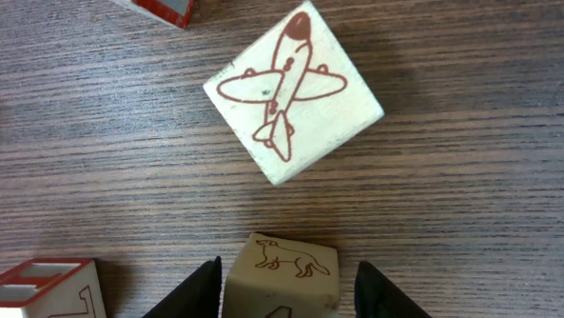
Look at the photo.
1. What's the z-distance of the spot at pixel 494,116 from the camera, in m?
roughly 0.091 m
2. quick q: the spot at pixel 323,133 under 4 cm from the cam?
no
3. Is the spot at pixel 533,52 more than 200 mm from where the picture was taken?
no
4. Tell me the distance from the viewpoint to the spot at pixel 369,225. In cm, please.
roughly 10.3 cm
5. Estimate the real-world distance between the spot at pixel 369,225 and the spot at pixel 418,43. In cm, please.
roughly 5.9 cm
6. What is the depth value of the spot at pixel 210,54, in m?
roughly 0.100 m
